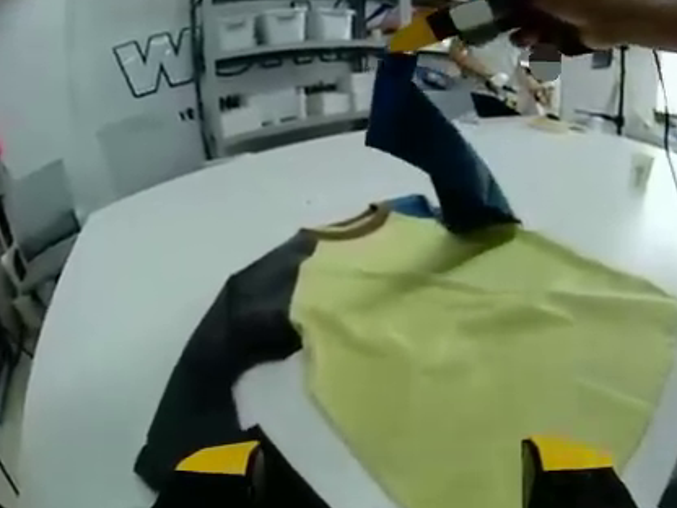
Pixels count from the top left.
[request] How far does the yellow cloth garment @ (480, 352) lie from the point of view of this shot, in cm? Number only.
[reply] 24.4
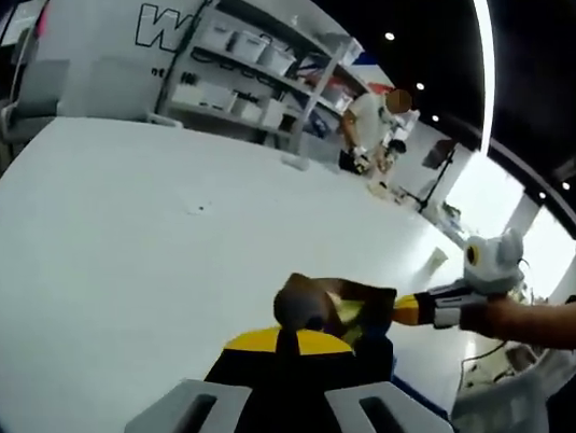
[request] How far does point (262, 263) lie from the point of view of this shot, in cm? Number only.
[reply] 37.2
